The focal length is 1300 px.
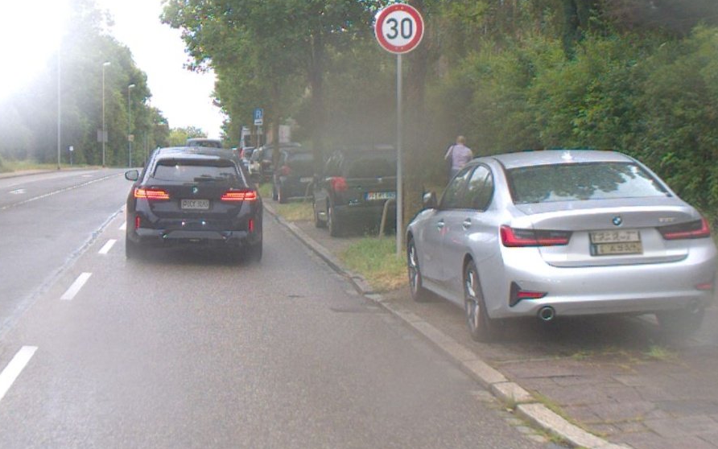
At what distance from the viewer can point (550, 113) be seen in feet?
83.9

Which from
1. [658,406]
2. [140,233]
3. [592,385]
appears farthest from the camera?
[140,233]

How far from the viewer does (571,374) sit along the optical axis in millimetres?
9209

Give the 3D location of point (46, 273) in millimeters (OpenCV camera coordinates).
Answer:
(-3664, 562, 15018)

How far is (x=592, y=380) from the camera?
902 cm

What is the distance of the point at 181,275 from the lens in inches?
651

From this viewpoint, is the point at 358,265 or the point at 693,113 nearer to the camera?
the point at 358,265

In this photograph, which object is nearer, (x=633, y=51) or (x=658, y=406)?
(x=658, y=406)

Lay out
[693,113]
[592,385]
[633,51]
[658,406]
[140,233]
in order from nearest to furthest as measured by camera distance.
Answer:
[658,406] → [592,385] → [140,233] → [693,113] → [633,51]

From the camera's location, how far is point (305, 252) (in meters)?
19.6

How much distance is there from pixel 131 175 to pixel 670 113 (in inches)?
327

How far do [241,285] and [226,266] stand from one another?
2.08 metres

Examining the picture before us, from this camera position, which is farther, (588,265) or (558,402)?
(588,265)

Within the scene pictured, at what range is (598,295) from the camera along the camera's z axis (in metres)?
10.0

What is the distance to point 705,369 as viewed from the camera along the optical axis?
9306mm

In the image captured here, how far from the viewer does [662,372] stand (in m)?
9.57

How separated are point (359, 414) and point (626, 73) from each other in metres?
14.7

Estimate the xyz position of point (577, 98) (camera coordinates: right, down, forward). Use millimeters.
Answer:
(3785, -2113, 23183)

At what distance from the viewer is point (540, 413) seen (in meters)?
8.05

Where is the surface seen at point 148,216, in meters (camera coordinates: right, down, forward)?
(-2.71, -0.09, 16.62)

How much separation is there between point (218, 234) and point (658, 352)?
7.91 m

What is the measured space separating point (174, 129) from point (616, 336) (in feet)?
26.2

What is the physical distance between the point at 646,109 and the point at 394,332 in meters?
11.0
